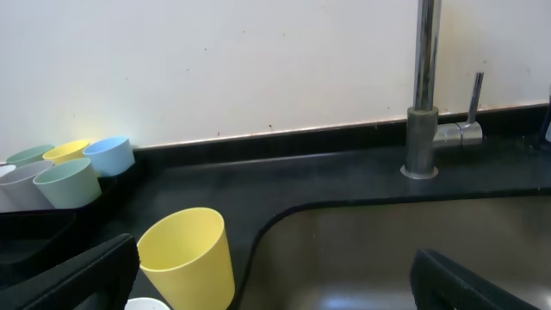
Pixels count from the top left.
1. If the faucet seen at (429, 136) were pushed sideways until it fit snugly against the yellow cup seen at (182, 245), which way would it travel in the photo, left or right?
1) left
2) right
1) left
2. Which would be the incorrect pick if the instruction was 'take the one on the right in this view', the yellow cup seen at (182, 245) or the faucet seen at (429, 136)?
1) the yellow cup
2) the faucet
1) the yellow cup
